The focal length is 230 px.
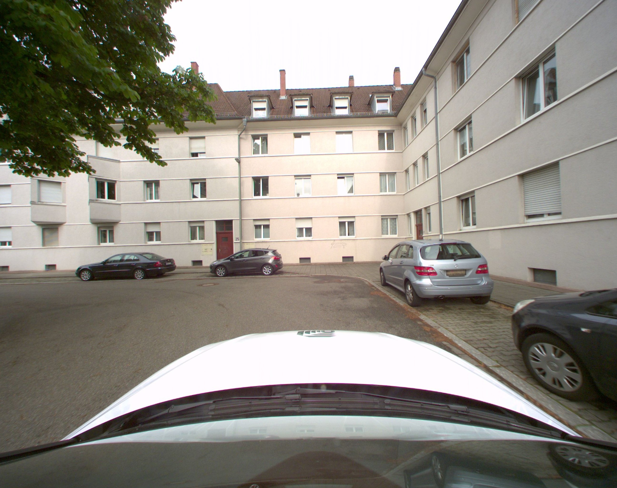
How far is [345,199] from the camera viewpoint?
644 inches

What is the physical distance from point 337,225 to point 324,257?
7.87ft

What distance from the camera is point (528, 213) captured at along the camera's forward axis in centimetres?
701

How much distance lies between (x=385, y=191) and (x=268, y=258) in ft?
32.0

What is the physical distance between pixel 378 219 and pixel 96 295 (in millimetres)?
15157

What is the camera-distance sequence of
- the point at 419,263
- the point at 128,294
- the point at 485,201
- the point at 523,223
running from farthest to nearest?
the point at 485,201 → the point at 128,294 → the point at 523,223 → the point at 419,263

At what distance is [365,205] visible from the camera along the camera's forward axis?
16351mm

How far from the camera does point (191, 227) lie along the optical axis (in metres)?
17.1

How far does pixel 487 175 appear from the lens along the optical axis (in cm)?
838

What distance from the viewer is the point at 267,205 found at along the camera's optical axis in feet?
53.9

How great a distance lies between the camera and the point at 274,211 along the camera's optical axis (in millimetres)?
16433

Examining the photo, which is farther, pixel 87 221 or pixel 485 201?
pixel 87 221

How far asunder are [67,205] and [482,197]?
83.1 feet

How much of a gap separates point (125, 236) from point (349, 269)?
16.1m

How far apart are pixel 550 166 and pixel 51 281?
2252cm

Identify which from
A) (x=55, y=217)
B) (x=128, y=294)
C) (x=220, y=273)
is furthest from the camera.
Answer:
(x=55, y=217)

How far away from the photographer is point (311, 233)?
16496mm

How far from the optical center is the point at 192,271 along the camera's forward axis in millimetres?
14877

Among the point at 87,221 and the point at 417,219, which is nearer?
the point at 417,219

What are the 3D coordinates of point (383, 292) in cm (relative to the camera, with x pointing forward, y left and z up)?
(716, -220, -154)

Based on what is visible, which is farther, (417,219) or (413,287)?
(417,219)

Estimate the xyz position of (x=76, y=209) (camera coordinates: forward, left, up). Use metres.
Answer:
(16.64, 17.06, 2.35)

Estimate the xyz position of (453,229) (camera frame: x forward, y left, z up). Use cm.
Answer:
(1051, -641, 60)
